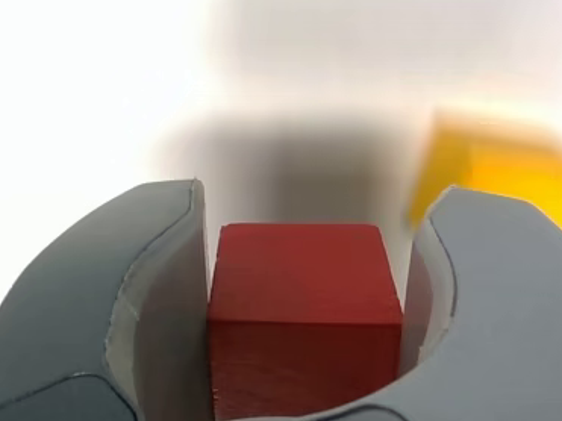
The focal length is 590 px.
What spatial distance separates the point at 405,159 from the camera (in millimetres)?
228

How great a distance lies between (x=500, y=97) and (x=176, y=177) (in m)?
0.119

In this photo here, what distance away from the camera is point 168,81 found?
21.0 cm

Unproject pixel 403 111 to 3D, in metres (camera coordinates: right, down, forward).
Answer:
(0.043, -0.035, 0.220)

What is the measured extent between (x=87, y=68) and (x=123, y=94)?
0.015 m

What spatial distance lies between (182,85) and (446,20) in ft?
0.299

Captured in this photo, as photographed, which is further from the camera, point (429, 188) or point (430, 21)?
point (429, 188)

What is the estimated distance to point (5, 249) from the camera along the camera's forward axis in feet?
0.771

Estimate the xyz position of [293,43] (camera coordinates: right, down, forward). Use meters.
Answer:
(0.003, -0.057, 0.207)

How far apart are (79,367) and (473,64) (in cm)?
18.2

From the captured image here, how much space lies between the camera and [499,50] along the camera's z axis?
21.3 cm

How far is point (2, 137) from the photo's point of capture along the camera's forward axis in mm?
215

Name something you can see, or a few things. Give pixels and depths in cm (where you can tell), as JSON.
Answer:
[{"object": "red cube", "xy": [303, 315]}, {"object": "yellow cube", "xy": [502, 173], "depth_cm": 23.2}]

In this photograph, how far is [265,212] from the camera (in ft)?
0.770

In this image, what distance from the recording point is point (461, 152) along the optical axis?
228mm

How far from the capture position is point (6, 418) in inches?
2.59
